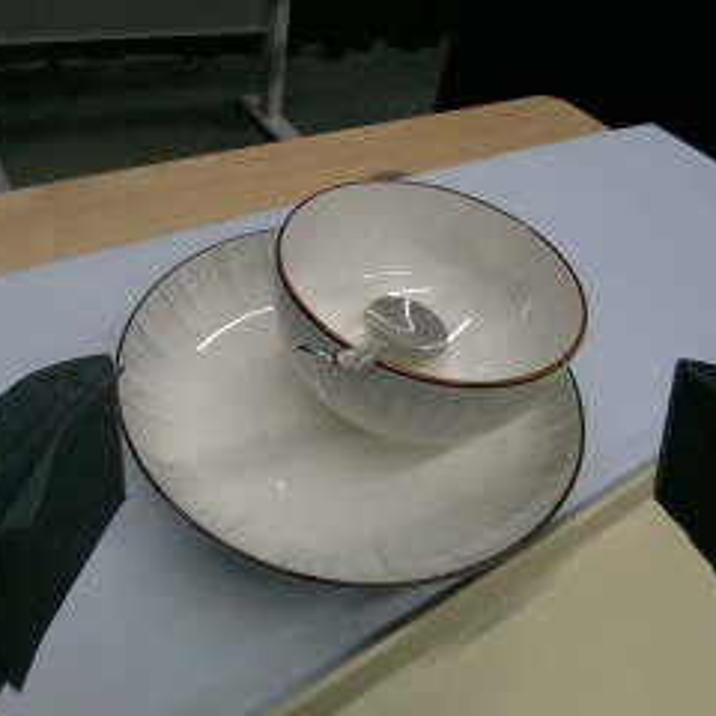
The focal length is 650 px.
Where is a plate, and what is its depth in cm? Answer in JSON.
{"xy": [353, 508], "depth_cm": 23.8}
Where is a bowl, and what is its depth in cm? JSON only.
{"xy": [401, 240], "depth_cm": 27.5}
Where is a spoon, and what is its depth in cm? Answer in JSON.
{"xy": [404, 326], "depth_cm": 26.7}
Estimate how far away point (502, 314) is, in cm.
26.7
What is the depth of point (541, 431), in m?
0.26
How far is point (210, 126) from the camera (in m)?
1.78
